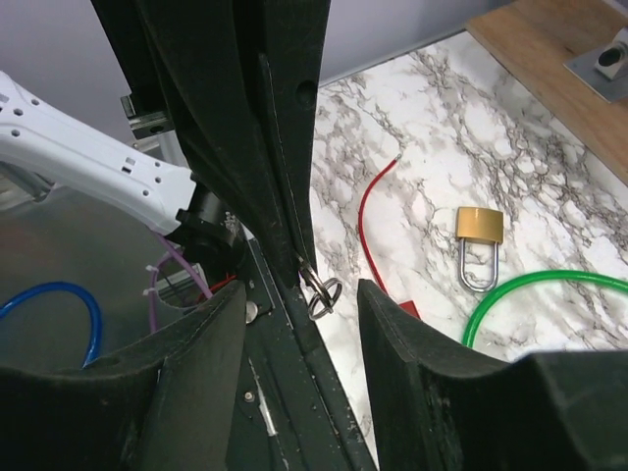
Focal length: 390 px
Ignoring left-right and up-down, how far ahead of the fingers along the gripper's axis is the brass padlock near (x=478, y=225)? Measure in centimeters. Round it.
25

